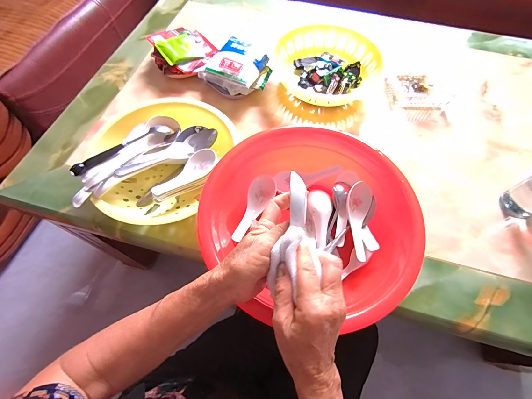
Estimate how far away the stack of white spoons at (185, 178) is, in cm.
45.0
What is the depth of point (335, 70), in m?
0.571
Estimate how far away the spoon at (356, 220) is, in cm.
41.4
